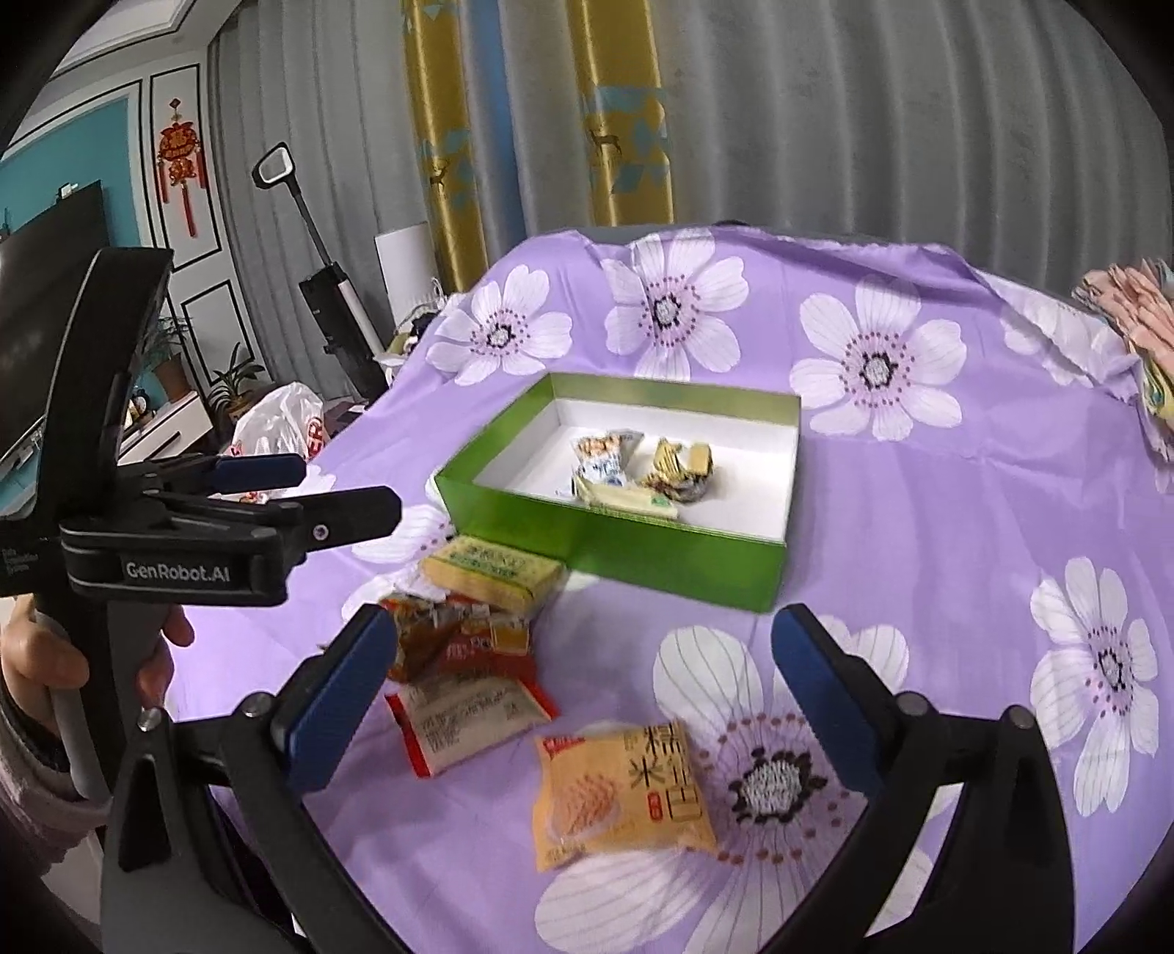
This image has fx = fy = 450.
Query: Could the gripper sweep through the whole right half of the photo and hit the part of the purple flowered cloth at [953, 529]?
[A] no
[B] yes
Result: B
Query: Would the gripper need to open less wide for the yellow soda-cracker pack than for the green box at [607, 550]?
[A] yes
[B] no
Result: A
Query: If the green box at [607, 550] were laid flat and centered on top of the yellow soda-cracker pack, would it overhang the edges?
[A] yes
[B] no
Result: A
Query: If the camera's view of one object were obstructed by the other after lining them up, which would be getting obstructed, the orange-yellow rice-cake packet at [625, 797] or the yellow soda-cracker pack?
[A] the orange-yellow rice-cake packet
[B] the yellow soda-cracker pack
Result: B
